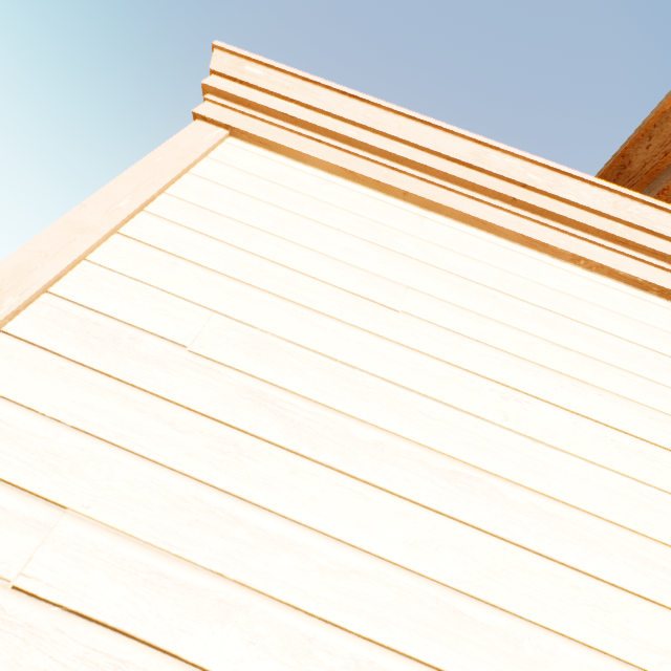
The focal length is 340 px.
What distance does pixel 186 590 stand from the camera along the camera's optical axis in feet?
2.53

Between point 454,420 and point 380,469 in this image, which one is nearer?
point 380,469

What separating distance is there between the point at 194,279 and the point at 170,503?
29.5 inches

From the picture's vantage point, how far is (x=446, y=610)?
0.83 m

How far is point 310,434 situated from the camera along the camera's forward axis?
1010 mm

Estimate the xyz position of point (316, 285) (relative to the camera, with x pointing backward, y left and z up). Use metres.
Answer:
(-1.32, 0.08, 0.20)

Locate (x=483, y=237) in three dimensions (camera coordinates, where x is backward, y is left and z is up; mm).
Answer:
(-1682, -744, 491)

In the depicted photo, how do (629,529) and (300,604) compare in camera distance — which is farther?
(629,529)

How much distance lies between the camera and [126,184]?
1.41 meters

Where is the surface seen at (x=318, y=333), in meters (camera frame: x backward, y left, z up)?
(-1.21, 0.06, 0.01)

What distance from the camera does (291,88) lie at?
185cm

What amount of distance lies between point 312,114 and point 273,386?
1555 millimetres

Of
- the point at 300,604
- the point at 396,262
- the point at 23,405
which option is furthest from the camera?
the point at 396,262

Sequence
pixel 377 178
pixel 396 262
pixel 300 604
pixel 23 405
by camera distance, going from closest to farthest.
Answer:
pixel 300 604
pixel 23 405
pixel 396 262
pixel 377 178

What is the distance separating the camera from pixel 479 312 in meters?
1.40

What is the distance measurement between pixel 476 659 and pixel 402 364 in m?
0.78

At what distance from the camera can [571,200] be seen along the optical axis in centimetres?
176

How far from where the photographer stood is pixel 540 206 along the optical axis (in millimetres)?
1724

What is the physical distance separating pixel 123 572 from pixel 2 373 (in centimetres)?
66

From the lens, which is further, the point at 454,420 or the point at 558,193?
the point at 558,193

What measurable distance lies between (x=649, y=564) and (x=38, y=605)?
157cm

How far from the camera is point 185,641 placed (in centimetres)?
73

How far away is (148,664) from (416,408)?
0.90 meters
